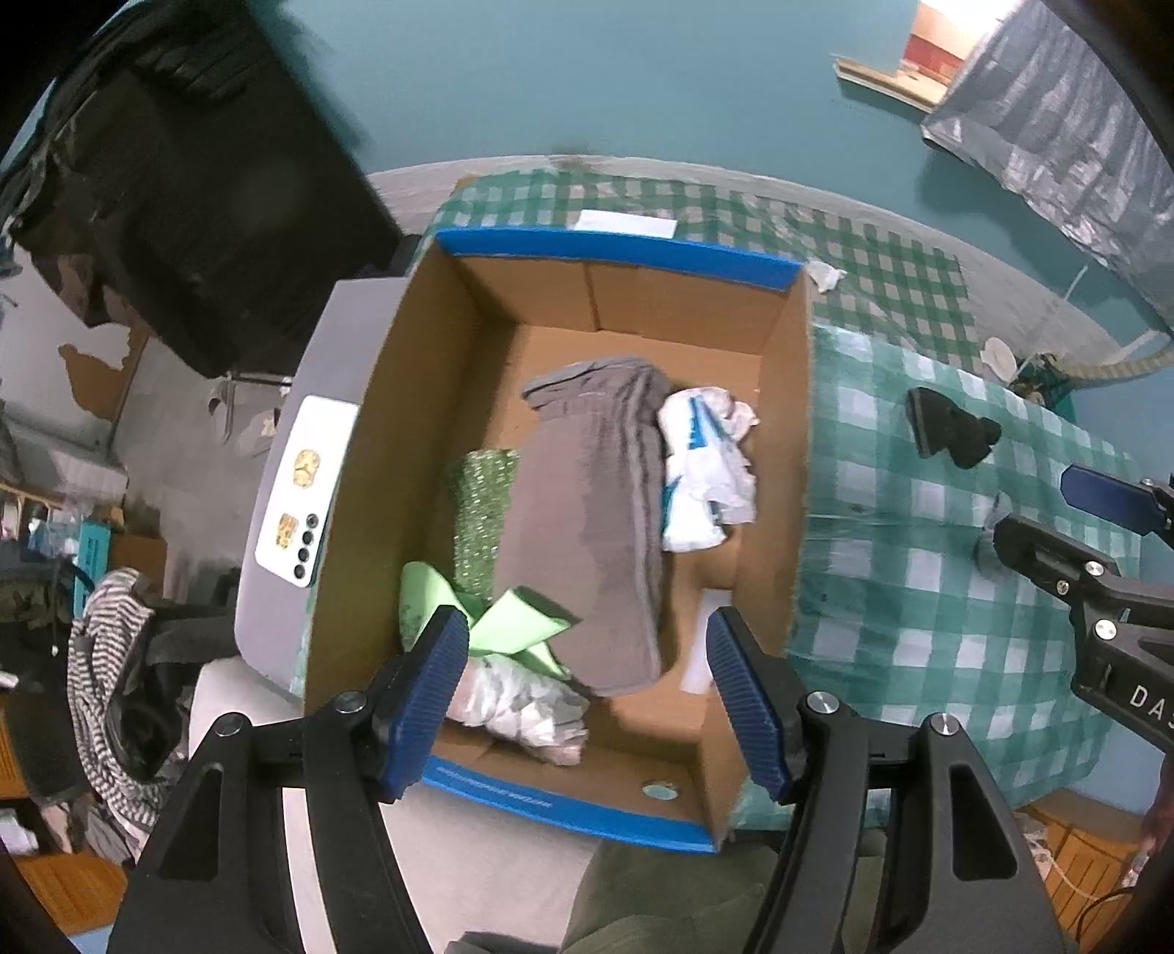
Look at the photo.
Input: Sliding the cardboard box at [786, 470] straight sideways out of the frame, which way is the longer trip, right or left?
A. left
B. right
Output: A
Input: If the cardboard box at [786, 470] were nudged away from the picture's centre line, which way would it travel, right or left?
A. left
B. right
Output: B
